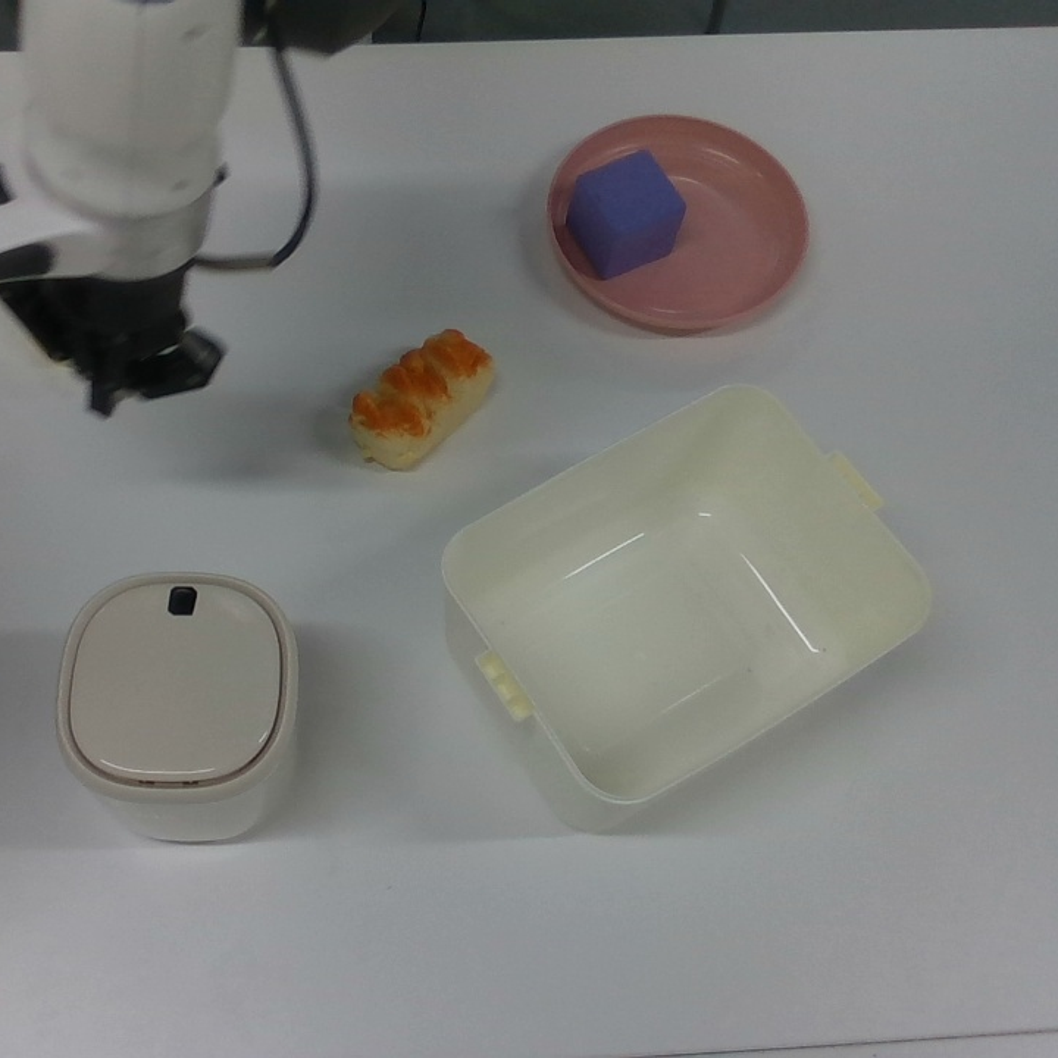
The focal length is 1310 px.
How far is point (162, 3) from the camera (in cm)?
47.8
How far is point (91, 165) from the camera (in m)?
0.551
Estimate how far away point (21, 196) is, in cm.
57.9
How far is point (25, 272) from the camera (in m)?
0.593
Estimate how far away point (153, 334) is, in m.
0.691
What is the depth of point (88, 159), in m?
0.547
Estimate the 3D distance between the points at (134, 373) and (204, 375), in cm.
5.5
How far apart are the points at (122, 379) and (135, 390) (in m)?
0.011
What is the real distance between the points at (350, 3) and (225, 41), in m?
0.094
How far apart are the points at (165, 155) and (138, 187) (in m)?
0.024
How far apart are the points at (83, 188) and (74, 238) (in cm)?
2.7
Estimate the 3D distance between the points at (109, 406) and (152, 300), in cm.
14.7
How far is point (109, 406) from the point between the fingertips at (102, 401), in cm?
1.5
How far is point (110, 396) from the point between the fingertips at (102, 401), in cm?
2.6
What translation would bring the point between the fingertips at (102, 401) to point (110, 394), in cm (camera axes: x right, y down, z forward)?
1.0, -0.2, -2.4
